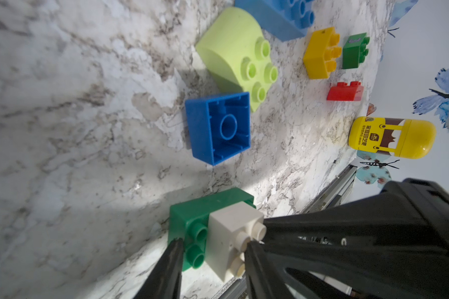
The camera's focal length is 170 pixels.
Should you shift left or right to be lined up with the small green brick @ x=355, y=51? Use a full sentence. The small green brick @ x=355, y=51 is positioned to the gripper's right.
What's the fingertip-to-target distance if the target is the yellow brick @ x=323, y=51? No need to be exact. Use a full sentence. Measured from the fingertips, the yellow brick @ x=323, y=51 is 193 millimeters away.
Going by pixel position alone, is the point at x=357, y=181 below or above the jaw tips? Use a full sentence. In the image, the point at x=357, y=181 is above the jaw tips.
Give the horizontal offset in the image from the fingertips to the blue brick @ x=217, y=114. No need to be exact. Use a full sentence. With respect to the gripper tips, the lateral displacement of the blue brick @ x=217, y=114 is 3 millimeters right.
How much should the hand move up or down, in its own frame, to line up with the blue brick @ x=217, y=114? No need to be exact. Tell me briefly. Move 64 millimeters up.
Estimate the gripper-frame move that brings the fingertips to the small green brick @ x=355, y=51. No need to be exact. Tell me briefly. Move 208 millimeters right, 101 millimeters up and 217 millimeters forward.
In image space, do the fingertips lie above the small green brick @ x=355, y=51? No.
